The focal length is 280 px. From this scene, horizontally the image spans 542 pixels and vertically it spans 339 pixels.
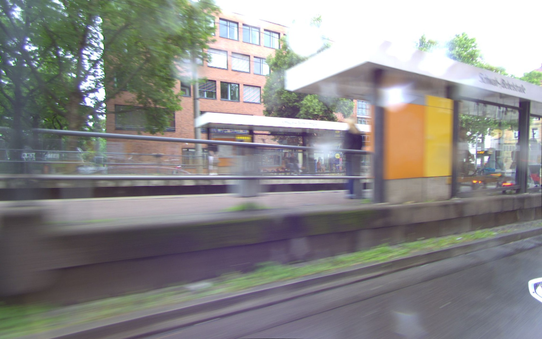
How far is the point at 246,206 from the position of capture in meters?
3.96

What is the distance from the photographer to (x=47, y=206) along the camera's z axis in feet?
14.3

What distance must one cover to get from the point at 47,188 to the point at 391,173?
493cm

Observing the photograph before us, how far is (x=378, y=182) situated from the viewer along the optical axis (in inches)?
196

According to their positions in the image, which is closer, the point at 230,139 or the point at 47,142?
the point at 47,142

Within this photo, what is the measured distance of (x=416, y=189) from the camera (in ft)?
17.9

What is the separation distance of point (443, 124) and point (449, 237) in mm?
2269

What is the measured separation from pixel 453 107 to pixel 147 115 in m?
21.2

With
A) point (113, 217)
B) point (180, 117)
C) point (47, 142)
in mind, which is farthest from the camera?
point (180, 117)

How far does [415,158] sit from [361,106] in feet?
4.77

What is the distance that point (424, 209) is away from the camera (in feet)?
17.5

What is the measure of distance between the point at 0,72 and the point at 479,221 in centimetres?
868

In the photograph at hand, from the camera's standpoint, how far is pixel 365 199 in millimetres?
5775

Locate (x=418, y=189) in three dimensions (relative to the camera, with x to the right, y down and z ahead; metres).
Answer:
(2.85, 0.33, 5.44)

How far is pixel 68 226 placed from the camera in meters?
3.26

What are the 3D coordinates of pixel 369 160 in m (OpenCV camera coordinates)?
(1.74, -0.19, 5.02)

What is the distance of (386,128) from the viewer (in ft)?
16.3

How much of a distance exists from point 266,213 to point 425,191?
3.52 metres

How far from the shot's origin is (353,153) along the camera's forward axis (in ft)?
18.0

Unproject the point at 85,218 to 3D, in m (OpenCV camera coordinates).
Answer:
(-2.42, 0.59, 3.59)

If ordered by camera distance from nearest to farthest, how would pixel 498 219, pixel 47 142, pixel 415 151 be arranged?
pixel 47 142 < pixel 415 151 < pixel 498 219

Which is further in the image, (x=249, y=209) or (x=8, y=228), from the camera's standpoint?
(x=249, y=209)

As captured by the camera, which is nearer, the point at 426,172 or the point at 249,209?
the point at 249,209
